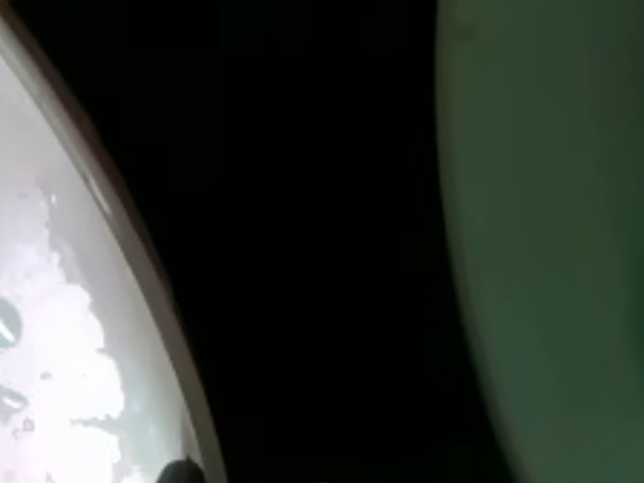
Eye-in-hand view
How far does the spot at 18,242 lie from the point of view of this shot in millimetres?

around 95 mm

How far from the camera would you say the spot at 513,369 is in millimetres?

around 94 mm

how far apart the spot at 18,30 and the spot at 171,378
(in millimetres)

around 39 mm

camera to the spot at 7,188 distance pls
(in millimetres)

around 93 mm

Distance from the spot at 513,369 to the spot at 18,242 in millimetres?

around 51 mm

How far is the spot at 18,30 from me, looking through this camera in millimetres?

around 87 mm

